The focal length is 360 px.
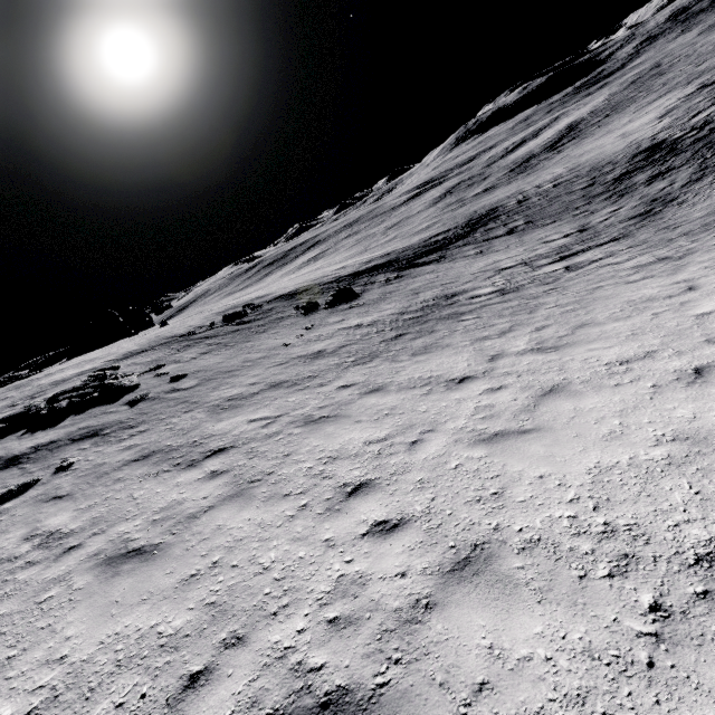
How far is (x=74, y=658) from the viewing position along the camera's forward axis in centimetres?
387

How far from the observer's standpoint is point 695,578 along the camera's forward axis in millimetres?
2926

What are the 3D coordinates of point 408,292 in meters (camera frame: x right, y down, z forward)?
(3.13, -4.03, 22.05)

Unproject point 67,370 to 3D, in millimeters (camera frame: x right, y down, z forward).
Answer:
(-21426, 950, 26422)

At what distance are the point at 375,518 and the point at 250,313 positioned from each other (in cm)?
2489

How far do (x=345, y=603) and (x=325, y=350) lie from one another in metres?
11.7

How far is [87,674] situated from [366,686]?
3.00 meters

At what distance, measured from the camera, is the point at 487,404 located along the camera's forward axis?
700 cm

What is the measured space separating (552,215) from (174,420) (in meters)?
28.4

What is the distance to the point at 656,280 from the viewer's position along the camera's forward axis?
37.5ft

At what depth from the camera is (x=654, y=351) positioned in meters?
7.04

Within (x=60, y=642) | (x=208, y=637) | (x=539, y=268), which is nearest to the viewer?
(x=208, y=637)

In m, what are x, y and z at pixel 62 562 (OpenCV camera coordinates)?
(-4.64, 3.22, 5.61)

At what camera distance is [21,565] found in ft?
19.0

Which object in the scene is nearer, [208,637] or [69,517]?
[208,637]

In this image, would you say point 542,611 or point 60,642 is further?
point 60,642

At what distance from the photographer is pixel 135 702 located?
128 inches

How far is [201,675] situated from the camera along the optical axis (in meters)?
3.34

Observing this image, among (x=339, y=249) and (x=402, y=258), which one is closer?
(x=402, y=258)

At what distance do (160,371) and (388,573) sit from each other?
16.7 m

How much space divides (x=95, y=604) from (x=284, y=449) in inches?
142

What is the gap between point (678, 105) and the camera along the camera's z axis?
120 feet

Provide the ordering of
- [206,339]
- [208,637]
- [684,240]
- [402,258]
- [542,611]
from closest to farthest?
[542,611] < [208,637] < [684,240] < [206,339] < [402,258]
